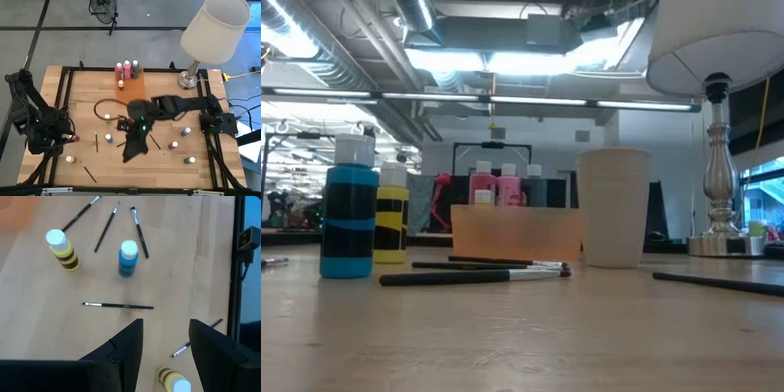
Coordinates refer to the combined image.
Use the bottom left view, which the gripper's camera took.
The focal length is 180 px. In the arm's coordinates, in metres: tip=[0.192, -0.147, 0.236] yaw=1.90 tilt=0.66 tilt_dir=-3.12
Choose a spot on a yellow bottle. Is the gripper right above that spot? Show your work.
Yellow bottle: at (174, 381)
Going straight down, the gripper lands at: (126, 340)
Offset right in the image ≈ 0.062 m
Offset up in the image ≈ -0.061 m
Image right, in the arm's axes = (cos(yaw), sin(yaw)) = (cos(1.90), sin(1.90)) = (-0.323, 0.946)
Image up, in the arm's axes = (-sin(yaw), cos(yaw)) = (-0.946, -0.323)
Move = offset right × image right + offset up × image up = 0.062 × (-0.323, 0.946) + (-0.061) × (-0.946, -0.323) = (0.038, 0.078) m
Target = tip + move = (0.192, -0.147) + (0.038, 0.078) = (0.230, -0.069) m
Distance to move = √(0.038² + 0.078²) = 0.087 m
Lined up (within 0.02 m)? 0.087 ≥ 0.02, so no
